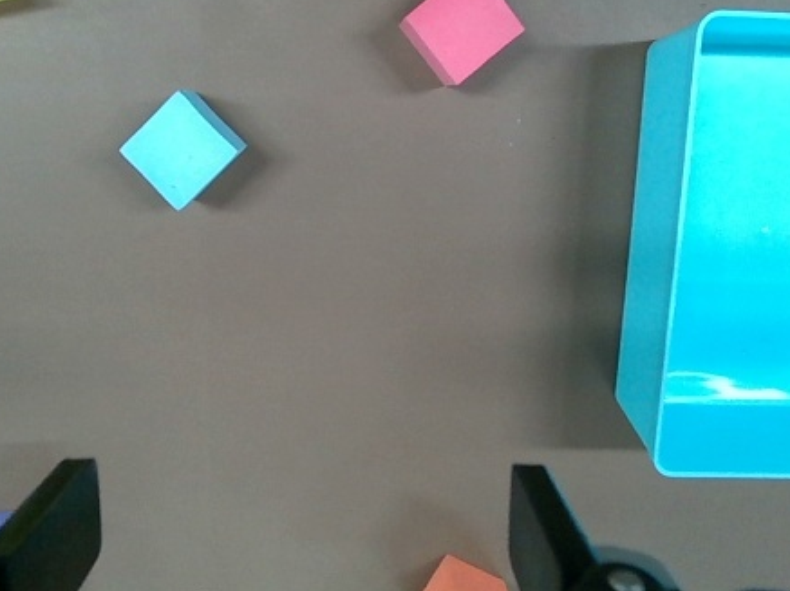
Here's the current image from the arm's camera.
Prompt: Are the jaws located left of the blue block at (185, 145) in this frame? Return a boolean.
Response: False

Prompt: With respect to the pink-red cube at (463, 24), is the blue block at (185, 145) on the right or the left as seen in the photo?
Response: Left

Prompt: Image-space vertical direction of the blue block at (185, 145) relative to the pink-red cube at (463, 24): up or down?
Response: Down

